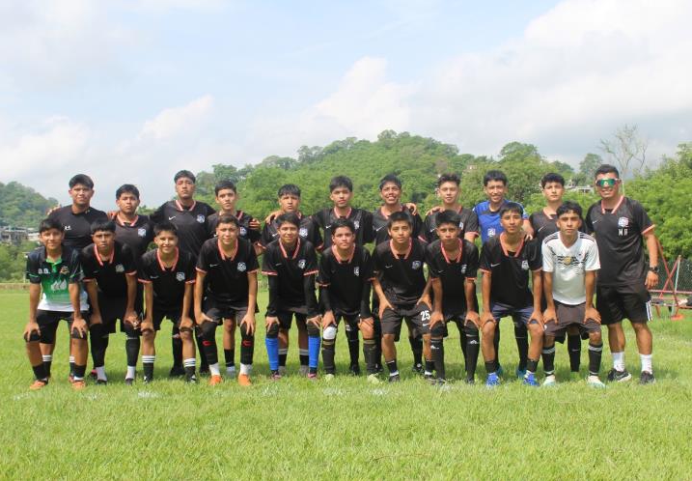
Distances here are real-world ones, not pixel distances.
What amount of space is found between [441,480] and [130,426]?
2.34m

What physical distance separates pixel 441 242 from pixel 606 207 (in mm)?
1981

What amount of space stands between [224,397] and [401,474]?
8.08ft

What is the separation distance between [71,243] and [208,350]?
217 cm

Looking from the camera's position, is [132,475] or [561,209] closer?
[132,475]

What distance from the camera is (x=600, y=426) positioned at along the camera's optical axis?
439 centimetres

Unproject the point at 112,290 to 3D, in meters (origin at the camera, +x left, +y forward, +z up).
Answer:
(2.76, 7.11, -0.59)

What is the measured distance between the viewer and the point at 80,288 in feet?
22.5

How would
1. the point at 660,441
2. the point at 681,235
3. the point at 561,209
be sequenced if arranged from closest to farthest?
the point at 660,441
the point at 561,209
the point at 681,235

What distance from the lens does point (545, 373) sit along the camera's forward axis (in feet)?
22.0

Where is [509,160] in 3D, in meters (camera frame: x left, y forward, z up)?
(-18.56, 68.42, 9.06)

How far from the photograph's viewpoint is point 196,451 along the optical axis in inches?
151

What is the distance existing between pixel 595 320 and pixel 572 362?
876 mm

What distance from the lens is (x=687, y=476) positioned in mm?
3465

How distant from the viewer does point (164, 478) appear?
3397mm

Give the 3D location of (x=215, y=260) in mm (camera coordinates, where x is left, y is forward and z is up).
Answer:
(1519, 7013, -231)

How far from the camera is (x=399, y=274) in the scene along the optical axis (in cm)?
708

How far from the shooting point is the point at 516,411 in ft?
15.7

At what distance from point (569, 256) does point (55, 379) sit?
6.27 meters

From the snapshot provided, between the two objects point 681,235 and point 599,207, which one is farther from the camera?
point 681,235

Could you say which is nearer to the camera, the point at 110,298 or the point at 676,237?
the point at 110,298

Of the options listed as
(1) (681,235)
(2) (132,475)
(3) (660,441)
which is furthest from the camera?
(1) (681,235)

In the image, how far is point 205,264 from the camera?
697cm
